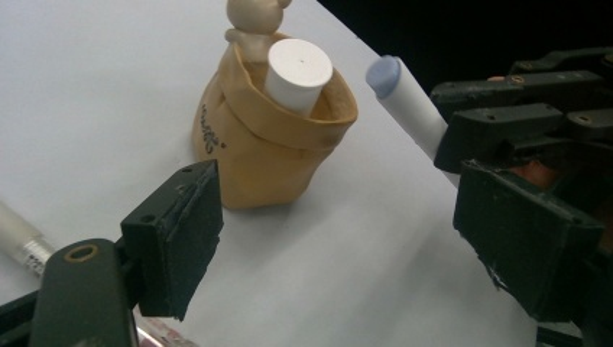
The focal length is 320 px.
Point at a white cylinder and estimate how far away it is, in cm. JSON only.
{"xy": [298, 75], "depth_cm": 12.3}
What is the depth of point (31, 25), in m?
0.20
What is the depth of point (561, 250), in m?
0.06
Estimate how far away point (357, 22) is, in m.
1.04
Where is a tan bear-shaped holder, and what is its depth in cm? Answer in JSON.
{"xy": [269, 145], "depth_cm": 14.6}
